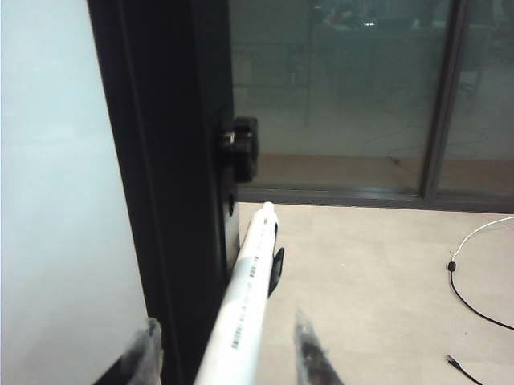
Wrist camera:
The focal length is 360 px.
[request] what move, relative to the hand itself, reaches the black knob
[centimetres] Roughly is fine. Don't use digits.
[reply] Right by zero centimetres; up by three centimetres; forward by four centimetres
